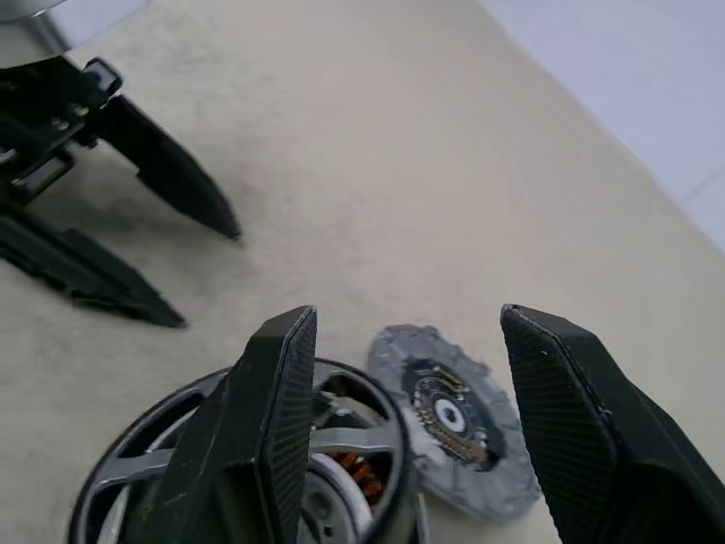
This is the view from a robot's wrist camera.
1. Can you tell how far the point at x=273, y=219 is from the camera?
9.6 inches
2. How much distance separates the camera from the point at x=30, y=401?
5.6 inches
3. Judging from the image, how far is the point at x=642, y=124 from the point at x=366, y=226?
22.7 inches
4. Depth-wise, the point at x=32, y=432 or the point at x=289, y=220: which comes first?
the point at x=32, y=432
5. which one closer to camera, the point at x=111, y=190 or the point at x=642, y=124?
the point at x=111, y=190
6. Find the depth of the point at x=366, y=226.
10.9 inches
7. Roughly how far is the point at x=111, y=190 from the point at x=32, y=432 in the actual scene?
4.4 inches
8. So how far is the point at x=30, y=401 from the point at x=289, y=220?
5.7 inches
